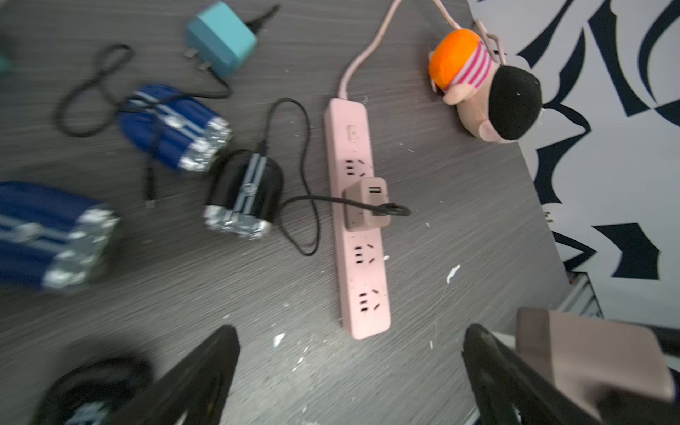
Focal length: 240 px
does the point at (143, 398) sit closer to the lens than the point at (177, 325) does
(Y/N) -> Y
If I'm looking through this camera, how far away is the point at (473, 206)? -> The depth is 0.379 metres.
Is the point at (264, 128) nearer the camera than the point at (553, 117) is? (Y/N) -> Y
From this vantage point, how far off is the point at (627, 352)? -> Looks like 0.086 metres.
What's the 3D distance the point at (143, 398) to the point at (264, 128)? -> About 0.226 metres.
